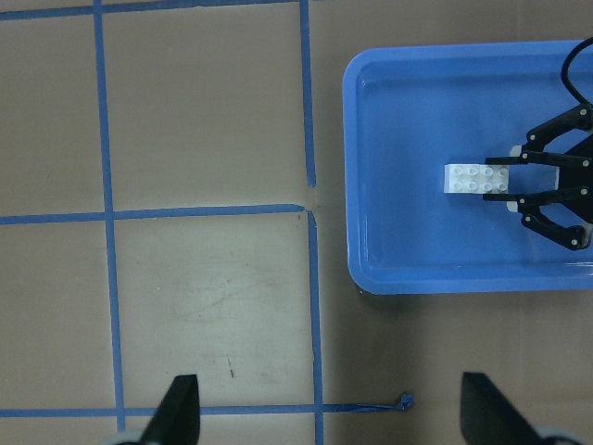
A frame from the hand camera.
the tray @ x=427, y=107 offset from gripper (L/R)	Right by 13.4 centimeters
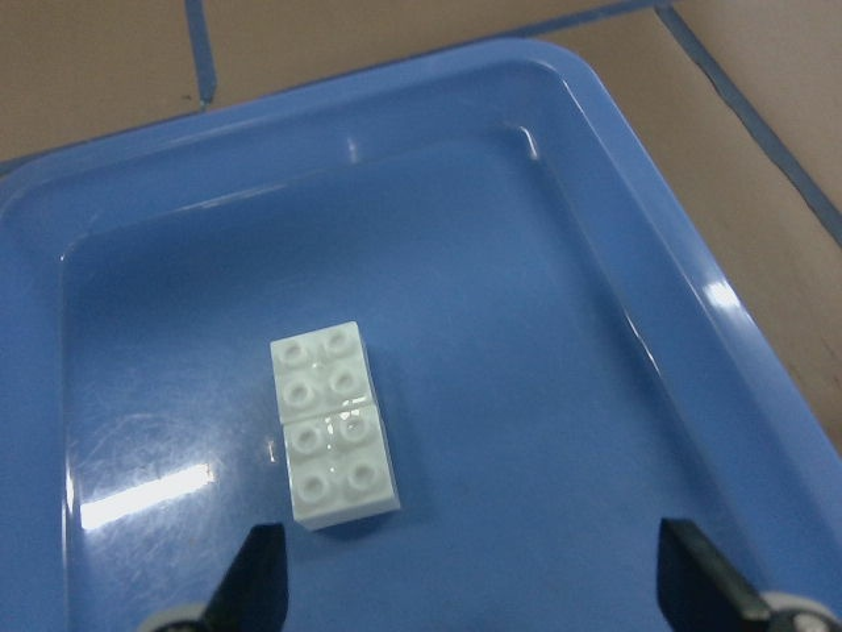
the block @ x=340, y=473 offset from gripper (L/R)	Left by 3.9 centimeters
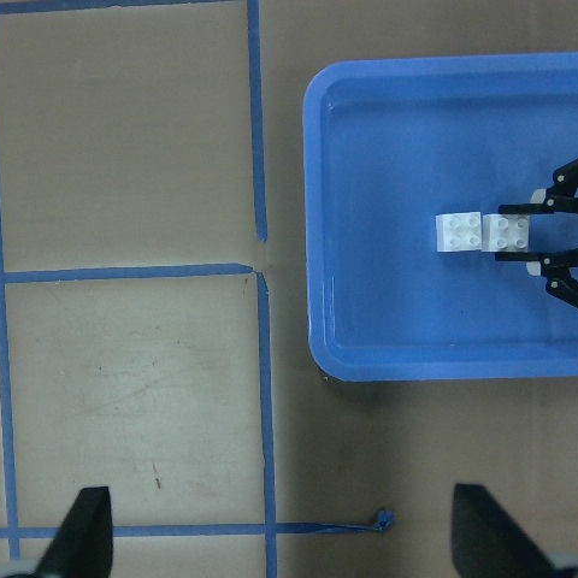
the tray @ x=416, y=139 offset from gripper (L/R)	Right by 14.0 centimeters
